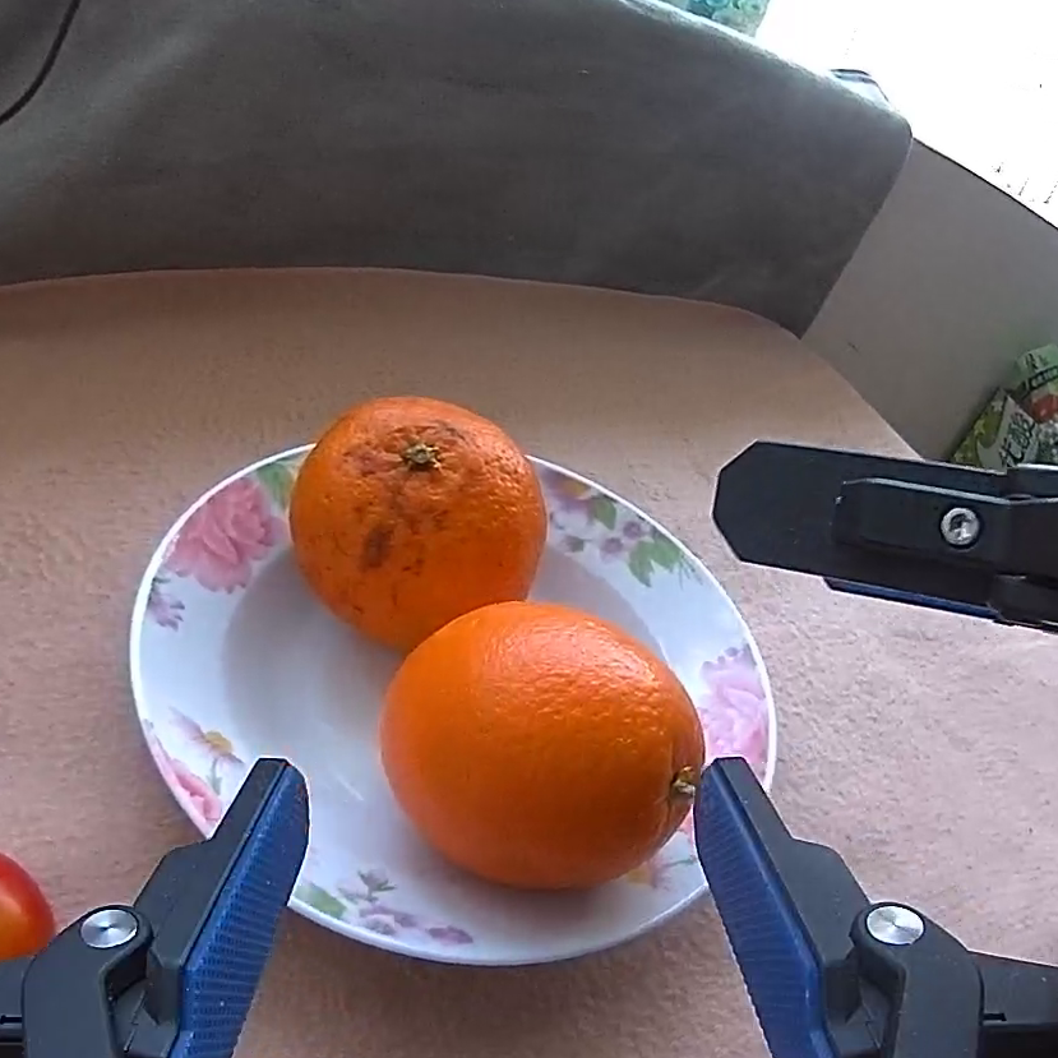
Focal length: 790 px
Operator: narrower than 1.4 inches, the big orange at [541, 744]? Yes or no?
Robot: No
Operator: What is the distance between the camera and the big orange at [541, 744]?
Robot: 5.8 inches
